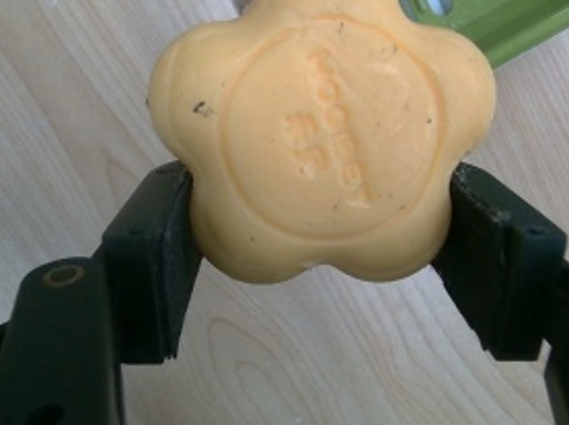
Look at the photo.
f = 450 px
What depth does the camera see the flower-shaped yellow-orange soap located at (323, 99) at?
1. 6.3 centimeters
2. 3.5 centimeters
1

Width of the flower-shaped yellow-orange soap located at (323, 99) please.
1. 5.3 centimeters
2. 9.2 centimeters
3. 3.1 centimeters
1

